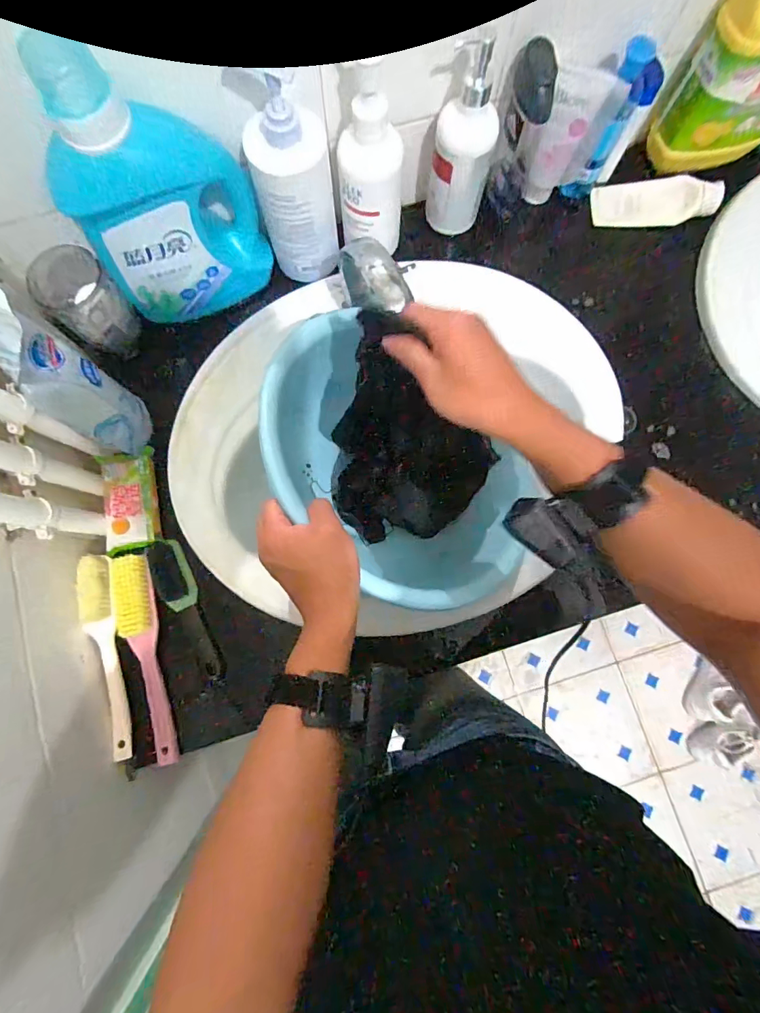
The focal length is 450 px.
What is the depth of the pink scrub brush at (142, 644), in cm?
48.7
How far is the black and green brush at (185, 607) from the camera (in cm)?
50.8
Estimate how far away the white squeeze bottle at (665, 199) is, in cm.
60.0
